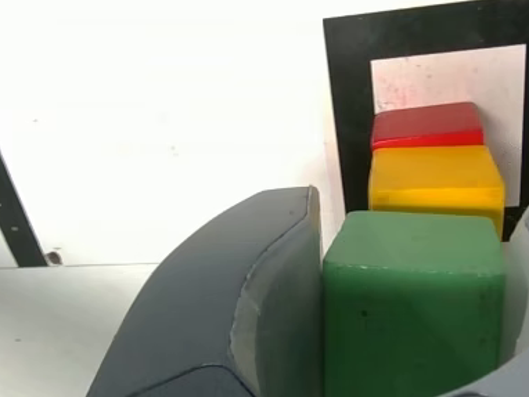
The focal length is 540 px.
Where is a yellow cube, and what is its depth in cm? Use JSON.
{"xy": [443, 180], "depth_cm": 16.9}
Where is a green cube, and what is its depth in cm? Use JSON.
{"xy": [416, 338], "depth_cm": 12.0}
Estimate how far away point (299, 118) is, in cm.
24.0
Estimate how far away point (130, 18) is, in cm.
22.9
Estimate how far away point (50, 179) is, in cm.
27.3
